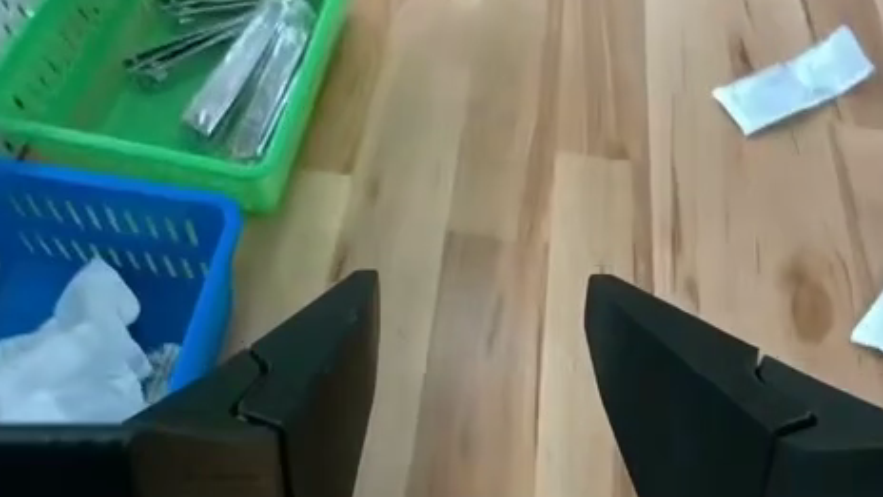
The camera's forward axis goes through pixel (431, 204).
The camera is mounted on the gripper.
What are the components, in millimetres, of the vector that starts at the fingertips and ends at the thin white packet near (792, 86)? Use camera axes x forward, y left, z up.

[199, -173, 78]

